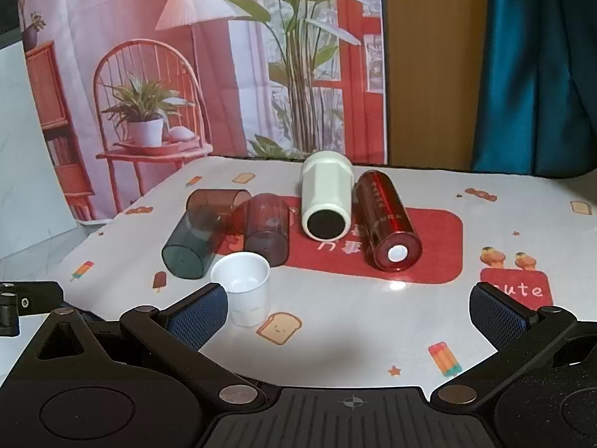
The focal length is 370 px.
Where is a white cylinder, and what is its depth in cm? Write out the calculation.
Location: (326, 179)
Edges: (301, 196), (351, 196)
Apparent size = 351 − 301 = 50 px
Real size ≈ 7.4 cm
Distance = focal length × real size ÷ apparent size = 370 × 7.4 ÷ 50 = 54.8 cm
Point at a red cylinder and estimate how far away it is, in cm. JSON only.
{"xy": [395, 241], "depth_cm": 46.5}
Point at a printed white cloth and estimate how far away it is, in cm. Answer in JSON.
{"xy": [580, 241], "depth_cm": 50.0}
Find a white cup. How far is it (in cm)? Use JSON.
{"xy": [242, 273], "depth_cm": 42.6}
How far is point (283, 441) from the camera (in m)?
0.04
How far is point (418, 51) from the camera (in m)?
0.77
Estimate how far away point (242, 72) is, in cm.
91.6
